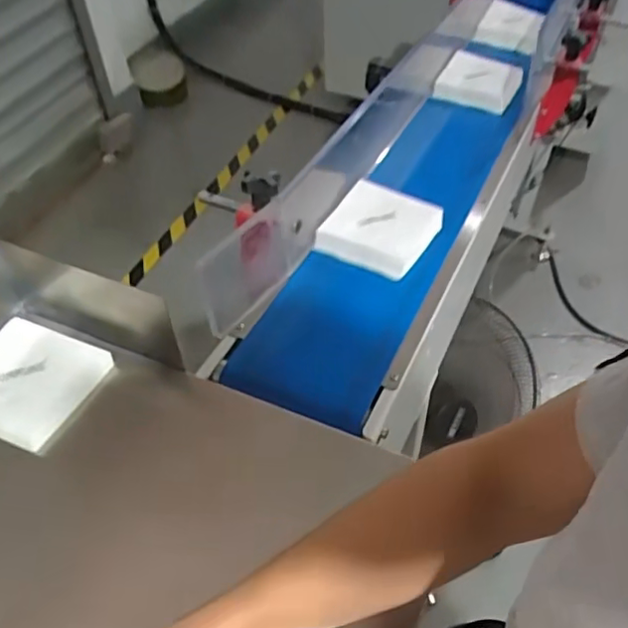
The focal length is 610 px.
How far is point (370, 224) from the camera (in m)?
0.72
